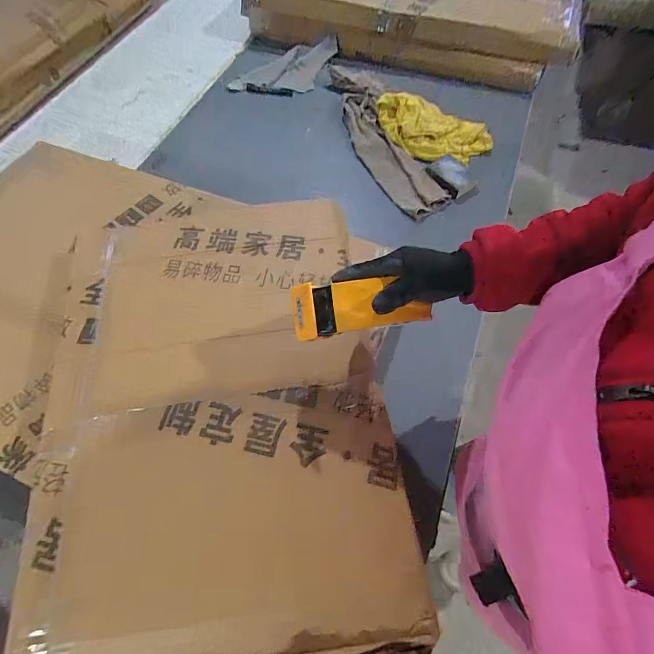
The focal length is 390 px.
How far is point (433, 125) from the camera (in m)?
0.93
